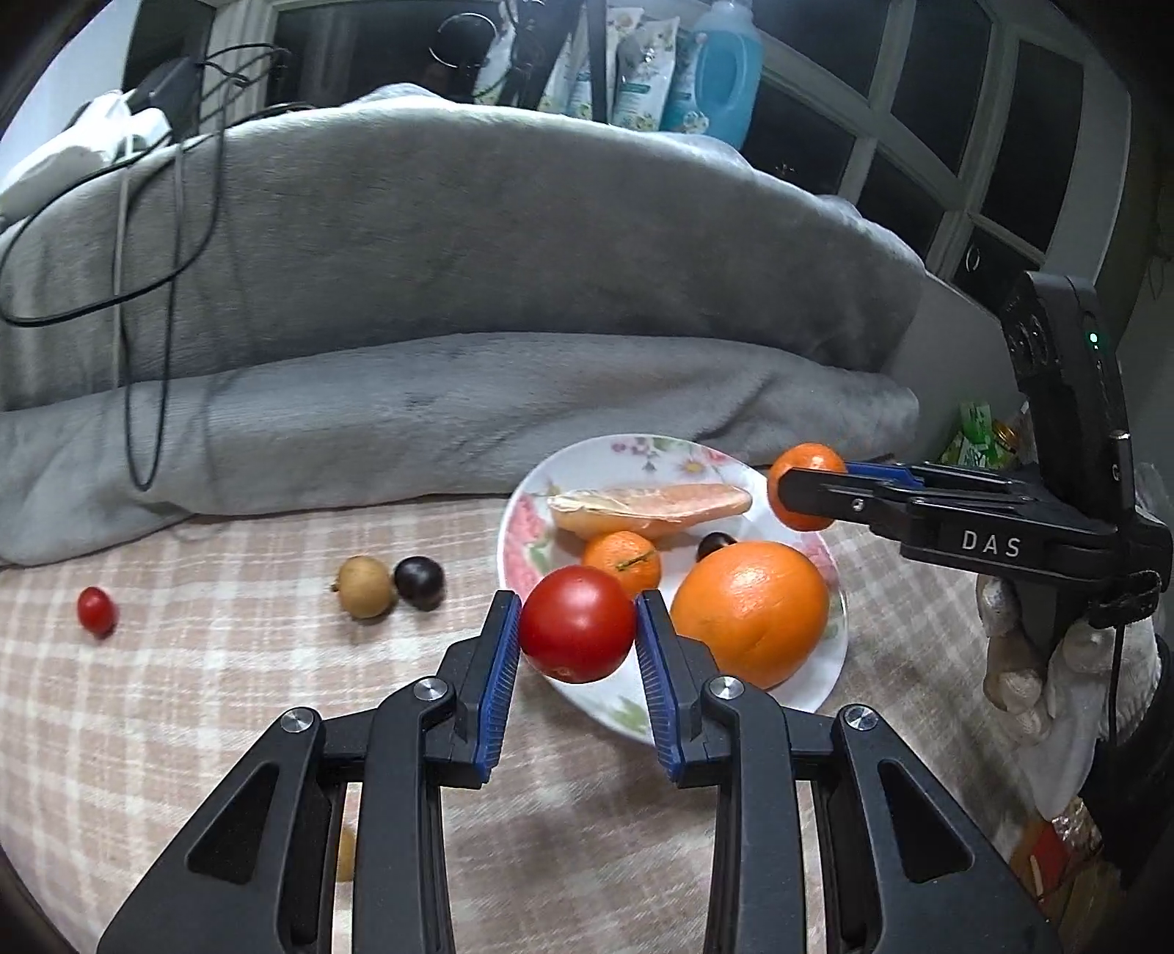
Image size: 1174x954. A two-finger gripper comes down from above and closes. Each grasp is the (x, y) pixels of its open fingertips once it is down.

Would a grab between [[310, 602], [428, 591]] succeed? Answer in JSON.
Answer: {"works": false, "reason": "finger_hits_object"}

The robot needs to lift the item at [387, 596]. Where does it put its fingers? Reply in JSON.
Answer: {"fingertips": [[357, 543], [398, 652]]}

